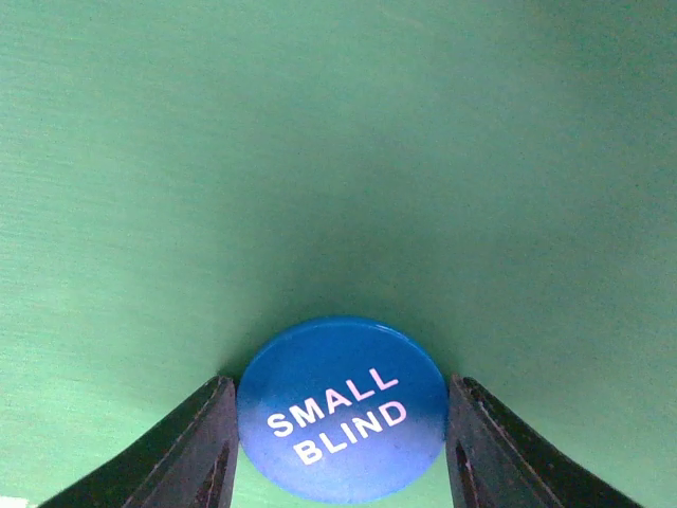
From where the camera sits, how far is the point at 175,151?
0.075 metres

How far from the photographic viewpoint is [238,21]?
6.9 centimetres

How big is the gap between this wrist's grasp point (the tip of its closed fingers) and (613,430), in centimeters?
6.9

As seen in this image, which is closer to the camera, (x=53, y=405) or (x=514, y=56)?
(x=514, y=56)

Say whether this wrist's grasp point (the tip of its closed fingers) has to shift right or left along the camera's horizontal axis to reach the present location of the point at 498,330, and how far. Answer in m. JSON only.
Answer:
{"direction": "right", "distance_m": 0.034}

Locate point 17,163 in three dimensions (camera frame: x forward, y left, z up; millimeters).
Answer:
(75, 59, 17)

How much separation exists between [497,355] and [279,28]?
0.080 m

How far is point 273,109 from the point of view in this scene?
0.074 m

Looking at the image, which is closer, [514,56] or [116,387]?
[514,56]

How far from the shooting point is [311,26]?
0.069 metres

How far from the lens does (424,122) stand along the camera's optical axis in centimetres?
7.5

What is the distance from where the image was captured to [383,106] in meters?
0.074

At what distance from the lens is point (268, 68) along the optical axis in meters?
0.071

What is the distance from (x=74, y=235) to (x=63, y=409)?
4.3cm

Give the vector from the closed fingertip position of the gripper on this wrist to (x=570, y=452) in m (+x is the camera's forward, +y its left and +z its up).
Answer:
(0.009, -0.058, -0.016)

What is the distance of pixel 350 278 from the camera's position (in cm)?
8.5

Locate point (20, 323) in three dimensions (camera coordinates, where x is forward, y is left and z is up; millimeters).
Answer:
(86, 67, -15)

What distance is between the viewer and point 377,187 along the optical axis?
79 millimetres

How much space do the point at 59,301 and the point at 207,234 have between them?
3.5 centimetres

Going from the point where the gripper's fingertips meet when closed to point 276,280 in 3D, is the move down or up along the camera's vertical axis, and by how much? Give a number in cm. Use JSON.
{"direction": "up", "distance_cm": 2.9}

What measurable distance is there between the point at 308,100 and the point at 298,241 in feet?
0.087

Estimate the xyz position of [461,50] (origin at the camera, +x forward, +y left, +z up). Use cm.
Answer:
(7.1, -2.2, 3.6)

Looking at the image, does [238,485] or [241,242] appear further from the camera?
[241,242]
